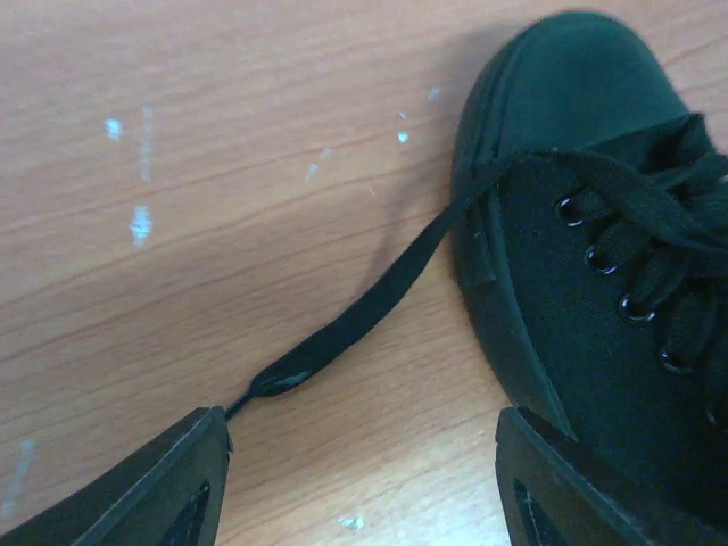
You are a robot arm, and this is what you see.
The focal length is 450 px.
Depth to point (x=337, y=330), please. Estimated at 15.2 cm.
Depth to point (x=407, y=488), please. Estimated at 14.5 cm.
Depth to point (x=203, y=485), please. Estimated at 8.2 cm.
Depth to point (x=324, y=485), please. Estimated at 14.3 cm.
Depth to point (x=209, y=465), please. Estimated at 8.5 cm.
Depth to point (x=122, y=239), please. Estimated at 15.3 cm.
